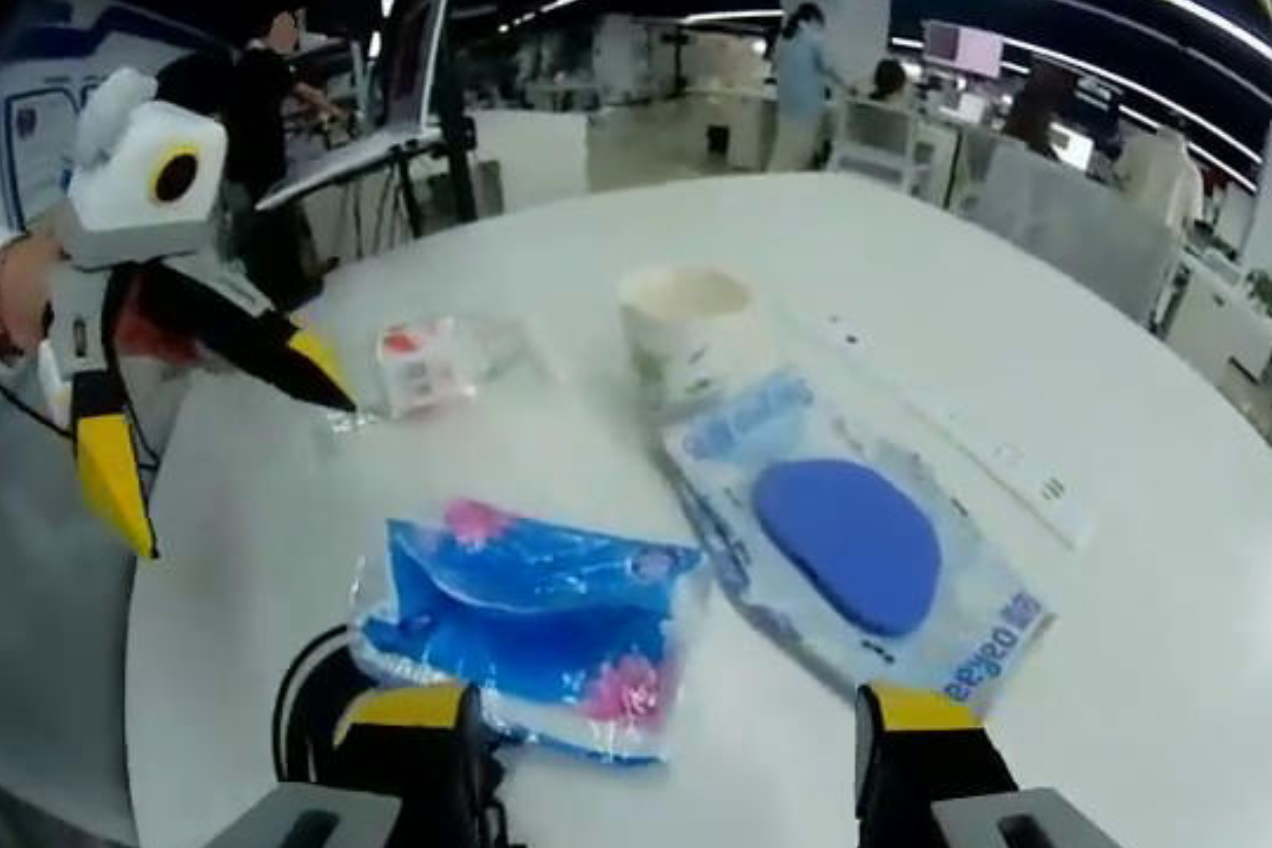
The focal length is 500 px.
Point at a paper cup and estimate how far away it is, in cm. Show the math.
Pixel: (700, 340)
Opposite edges: (630, 349), (760, 314)
Apparent size = sqrt((760 - 630)^2 + (349 - 314)^2) = 135 px
True size ≈ 7.2 cm
Distance = focal length * true size / apparent size = 500 * 7.2 / 135 = 26.7 cm
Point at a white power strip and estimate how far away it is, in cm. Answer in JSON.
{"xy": [1049, 498], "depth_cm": 25.1}
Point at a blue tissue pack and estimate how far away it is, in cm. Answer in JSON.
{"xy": [568, 620], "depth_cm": 17.9}
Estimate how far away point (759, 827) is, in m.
0.146
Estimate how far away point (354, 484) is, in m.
0.272
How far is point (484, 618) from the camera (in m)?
0.186
